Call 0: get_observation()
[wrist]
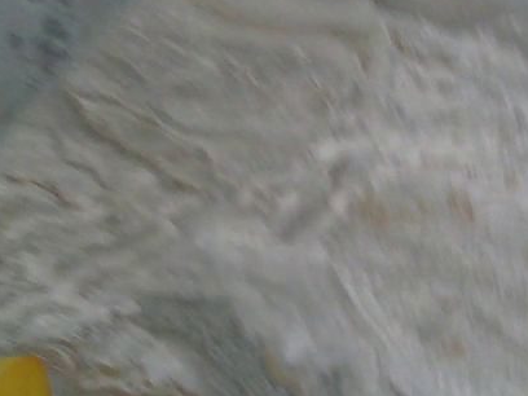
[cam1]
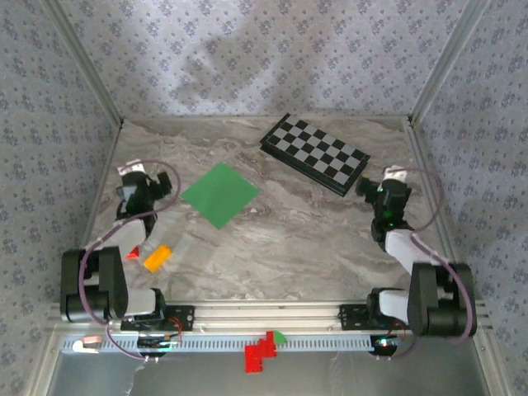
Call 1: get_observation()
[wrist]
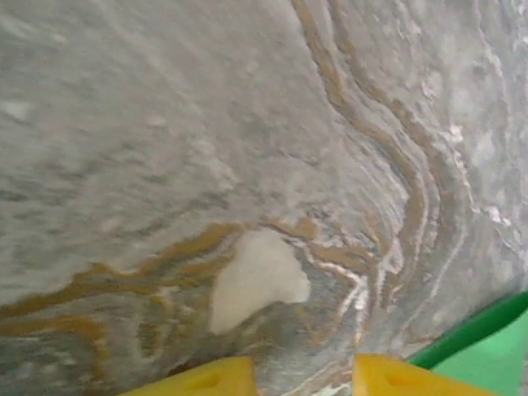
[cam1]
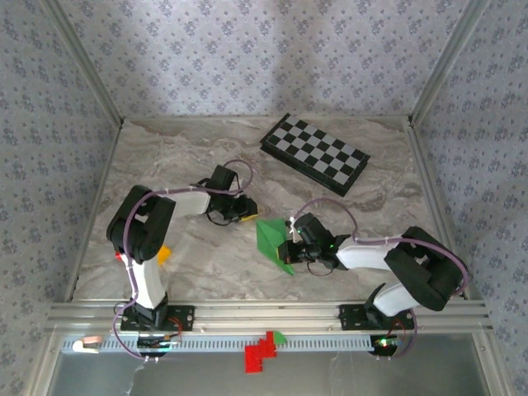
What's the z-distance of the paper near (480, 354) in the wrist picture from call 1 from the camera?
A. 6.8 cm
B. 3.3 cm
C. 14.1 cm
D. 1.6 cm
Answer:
C.
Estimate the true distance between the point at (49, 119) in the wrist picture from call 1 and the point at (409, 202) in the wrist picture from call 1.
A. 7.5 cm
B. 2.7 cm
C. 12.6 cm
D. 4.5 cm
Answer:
A.
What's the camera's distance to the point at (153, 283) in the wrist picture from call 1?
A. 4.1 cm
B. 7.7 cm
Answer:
B.
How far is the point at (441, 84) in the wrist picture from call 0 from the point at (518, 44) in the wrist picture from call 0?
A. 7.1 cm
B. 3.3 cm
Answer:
A.
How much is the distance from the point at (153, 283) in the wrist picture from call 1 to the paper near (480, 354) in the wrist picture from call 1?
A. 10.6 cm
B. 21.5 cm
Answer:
A.
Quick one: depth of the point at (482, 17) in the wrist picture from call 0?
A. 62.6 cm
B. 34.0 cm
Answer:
B.
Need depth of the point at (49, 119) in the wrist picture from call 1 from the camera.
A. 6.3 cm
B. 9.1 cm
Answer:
A.
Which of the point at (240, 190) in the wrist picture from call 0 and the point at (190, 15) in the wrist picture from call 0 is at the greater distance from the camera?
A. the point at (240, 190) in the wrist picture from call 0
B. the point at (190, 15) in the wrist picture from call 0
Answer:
B.
